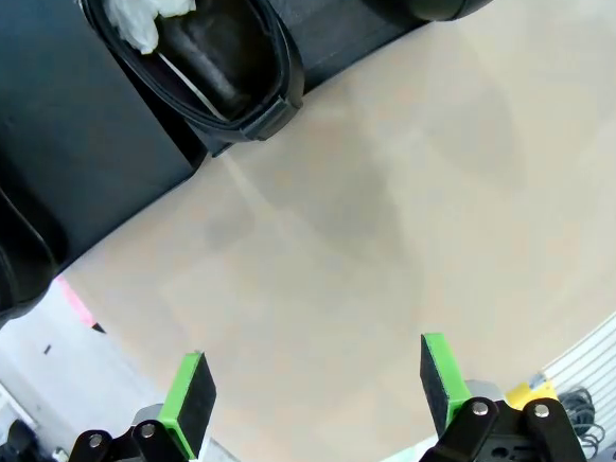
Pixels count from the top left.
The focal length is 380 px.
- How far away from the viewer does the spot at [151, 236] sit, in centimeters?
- 34.3 cm
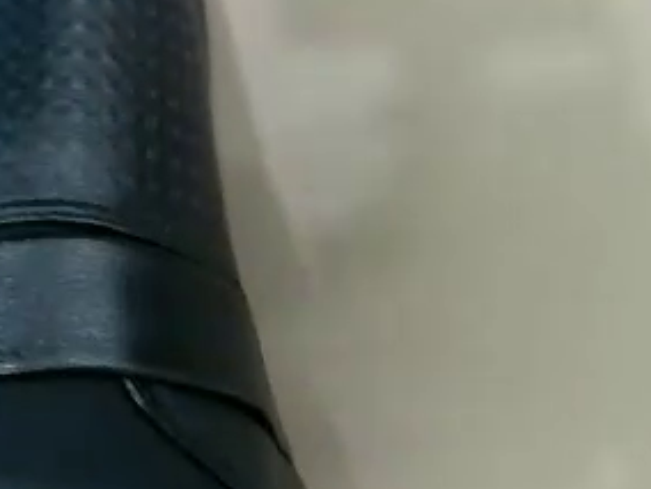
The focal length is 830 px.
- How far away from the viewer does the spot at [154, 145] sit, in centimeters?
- 15.5 cm
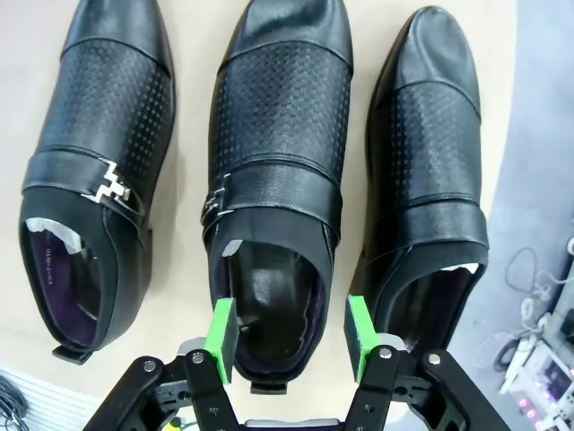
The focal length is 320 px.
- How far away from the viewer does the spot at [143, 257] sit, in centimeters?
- 21.5 cm
